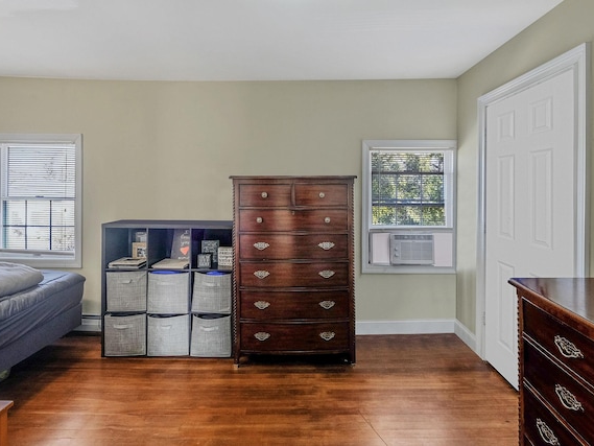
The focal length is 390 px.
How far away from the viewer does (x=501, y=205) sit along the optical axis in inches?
113

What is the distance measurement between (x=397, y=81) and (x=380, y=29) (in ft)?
3.77

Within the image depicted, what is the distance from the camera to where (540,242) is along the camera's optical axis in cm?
241

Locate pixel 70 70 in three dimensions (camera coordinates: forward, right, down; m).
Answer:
(3.49, -2.00, -1.35)

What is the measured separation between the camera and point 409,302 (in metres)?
3.78

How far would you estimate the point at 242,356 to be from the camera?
10.7 feet

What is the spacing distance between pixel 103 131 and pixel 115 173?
419 mm

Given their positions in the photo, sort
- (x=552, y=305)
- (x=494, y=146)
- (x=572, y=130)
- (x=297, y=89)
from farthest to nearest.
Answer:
(x=297, y=89) → (x=494, y=146) → (x=572, y=130) → (x=552, y=305)

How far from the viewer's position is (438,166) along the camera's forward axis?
3.74 meters

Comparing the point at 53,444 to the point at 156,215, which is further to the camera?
the point at 156,215

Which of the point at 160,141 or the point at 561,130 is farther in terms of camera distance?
the point at 160,141

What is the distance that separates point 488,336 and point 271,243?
1.87 m

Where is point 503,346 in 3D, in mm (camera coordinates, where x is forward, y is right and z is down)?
(2855, 1523, 907)

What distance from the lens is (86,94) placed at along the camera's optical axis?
3.75 meters

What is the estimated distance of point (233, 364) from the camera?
3.14 metres

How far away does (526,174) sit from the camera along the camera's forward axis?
2523 mm

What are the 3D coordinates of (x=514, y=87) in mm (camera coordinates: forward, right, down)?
(2615, 1467, -917)

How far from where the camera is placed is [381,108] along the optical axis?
370cm

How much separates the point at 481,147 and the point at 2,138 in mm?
4311

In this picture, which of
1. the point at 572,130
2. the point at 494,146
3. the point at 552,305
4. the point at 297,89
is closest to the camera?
the point at 552,305

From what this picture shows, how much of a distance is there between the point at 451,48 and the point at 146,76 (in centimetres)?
264

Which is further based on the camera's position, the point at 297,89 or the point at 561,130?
the point at 297,89

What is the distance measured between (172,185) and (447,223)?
8.76 ft
